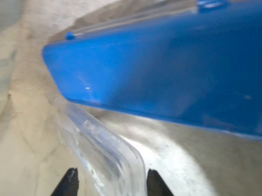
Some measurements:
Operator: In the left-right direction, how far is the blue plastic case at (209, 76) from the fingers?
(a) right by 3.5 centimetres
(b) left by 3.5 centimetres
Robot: (a) right by 3.5 centimetres
